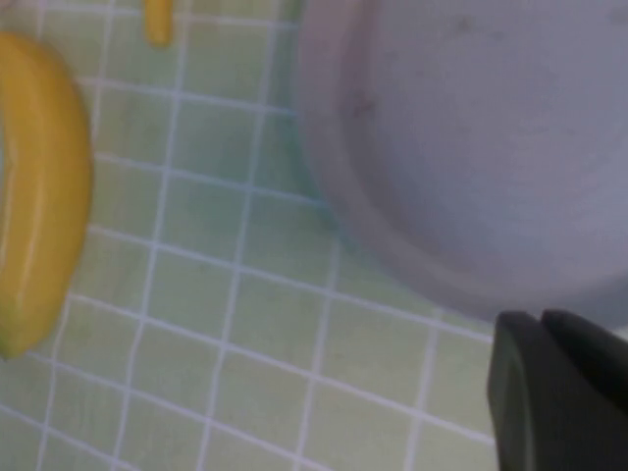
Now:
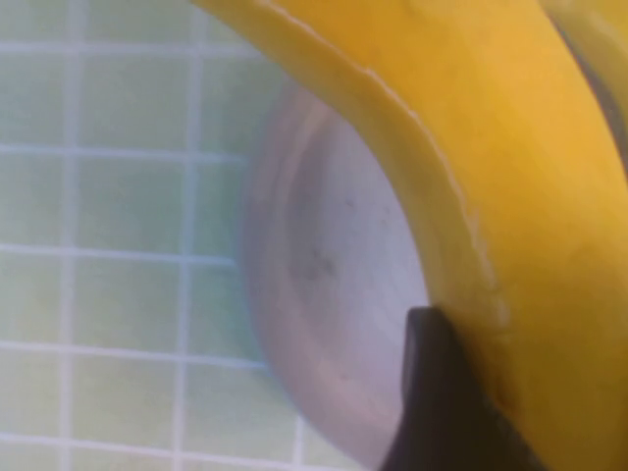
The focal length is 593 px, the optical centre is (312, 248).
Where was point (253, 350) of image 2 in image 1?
[294, 178]
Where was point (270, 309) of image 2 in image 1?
[311, 140]
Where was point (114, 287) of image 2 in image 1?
[199, 116]
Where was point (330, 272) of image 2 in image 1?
[364, 113]
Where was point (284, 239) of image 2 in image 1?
[332, 80]
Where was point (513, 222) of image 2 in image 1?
out of view
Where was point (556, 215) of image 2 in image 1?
out of view
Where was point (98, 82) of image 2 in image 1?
out of view
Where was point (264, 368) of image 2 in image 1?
[299, 193]
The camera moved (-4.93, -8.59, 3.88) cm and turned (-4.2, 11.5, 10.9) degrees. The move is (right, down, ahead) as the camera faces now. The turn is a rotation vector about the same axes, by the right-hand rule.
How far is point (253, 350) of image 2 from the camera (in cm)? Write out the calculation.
In image 1: (294, 178)
Lens distortion: small
Corrected for the turn = (294, 178) rotated by (4.2, -11.5, -10.9) degrees = (154, 147)
Disparity in y = 147 - 350 = -203 px
Pixels from centre = 147 - 248 = -101 px
Depth = (focal length * move down - pixels from centre * move ahead) / disparity = (593 * (-8.59) - (-101) * 3.88) / (-203) = (-5093.87 - (-391.88)) / (-203) = -4701.99 / (-203) = 23.2 cm
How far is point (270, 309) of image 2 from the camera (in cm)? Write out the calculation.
In image 1: (311, 140)
Lens distortion: small
Corrected for the turn = (311, 140) rotated by (4.2, -11.5, -10.9) degrees = (164, 105)
Disparity in y = 105 - 309 = -204 px
Pixels from centre = 105 - 248 = -143 px
Depth = (focal length * move down - pixels from centre * move ahead) / disparity = (593 * (-8.59) - (-143) * 3.88) / (-204) = (-5093.87 - (-554.84)) / (-204) = -4539.03 / (-204) = 22.3 cm
